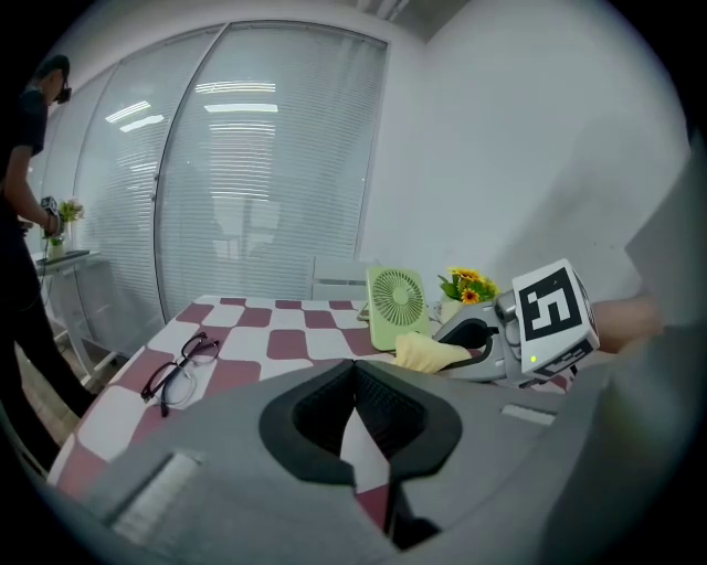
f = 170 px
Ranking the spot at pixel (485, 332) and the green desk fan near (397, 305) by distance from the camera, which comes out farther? the green desk fan near (397, 305)
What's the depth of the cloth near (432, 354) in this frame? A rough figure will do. 18 centimeters
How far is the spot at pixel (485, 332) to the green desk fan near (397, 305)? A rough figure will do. 16 centimeters
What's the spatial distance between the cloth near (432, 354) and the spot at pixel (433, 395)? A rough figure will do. 14 centimeters
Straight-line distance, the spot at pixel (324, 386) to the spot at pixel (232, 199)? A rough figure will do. 87 centimeters
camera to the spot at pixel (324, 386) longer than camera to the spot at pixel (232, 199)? no
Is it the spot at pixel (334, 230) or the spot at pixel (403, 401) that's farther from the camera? the spot at pixel (334, 230)
